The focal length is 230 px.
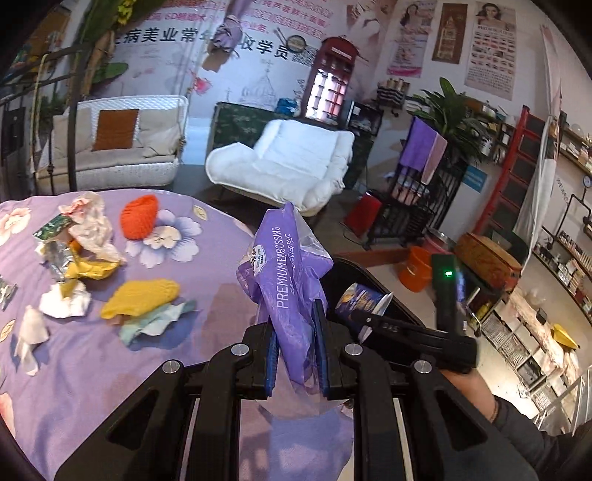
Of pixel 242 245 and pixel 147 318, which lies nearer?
pixel 147 318

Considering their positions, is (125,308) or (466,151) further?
(466,151)

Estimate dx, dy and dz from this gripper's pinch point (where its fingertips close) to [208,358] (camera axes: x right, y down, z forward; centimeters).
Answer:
(-8.8, 7.4, 6.3)

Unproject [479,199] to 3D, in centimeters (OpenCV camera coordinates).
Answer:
(170.5, -46.1, 158.1)

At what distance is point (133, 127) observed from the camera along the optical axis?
119.4 centimetres

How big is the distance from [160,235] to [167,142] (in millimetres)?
1199

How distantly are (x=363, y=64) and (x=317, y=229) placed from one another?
101.22 inches

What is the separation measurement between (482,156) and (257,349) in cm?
237.5

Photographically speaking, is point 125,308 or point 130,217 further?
point 130,217

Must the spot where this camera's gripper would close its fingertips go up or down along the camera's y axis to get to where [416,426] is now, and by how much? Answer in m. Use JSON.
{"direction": "down", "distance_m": 0.018}

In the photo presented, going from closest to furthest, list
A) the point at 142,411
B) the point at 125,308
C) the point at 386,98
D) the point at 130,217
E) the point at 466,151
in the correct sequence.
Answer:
the point at 142,411
the point at 125,308
the point at 130,217
the point at 466,151
the point at 386,98

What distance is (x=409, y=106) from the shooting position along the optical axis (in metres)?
1.964

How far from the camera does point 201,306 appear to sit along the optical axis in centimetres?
24.9

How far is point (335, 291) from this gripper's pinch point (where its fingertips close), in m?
0.419

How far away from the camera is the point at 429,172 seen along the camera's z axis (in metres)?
1.396

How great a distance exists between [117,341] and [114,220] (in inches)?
9.96

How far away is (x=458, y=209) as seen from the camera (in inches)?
70.75

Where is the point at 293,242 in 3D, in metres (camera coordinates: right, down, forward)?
(-0.002, -0.003, 0.128)

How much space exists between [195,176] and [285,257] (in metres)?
2.167

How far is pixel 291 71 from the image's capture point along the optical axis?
207.7 cm

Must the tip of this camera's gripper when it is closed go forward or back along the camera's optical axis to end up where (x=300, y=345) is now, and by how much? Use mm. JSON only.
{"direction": "back", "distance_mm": 41}

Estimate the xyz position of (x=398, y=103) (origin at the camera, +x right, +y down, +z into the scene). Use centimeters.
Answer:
(122.2, -175.2, 213.3)

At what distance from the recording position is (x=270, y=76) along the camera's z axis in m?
2.029

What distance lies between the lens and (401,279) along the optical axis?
1626mm

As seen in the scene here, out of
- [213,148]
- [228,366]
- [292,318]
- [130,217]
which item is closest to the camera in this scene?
[228,366]

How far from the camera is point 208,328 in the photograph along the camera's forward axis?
0.226m

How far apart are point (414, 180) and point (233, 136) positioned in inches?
64.86
